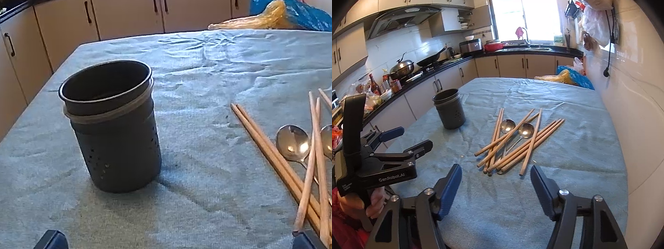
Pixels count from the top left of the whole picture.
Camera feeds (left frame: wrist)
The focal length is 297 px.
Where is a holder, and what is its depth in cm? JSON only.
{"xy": [114, 127], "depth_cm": 22.8}
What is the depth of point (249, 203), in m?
0.253
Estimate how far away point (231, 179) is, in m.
0.277
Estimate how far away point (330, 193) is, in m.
0.250
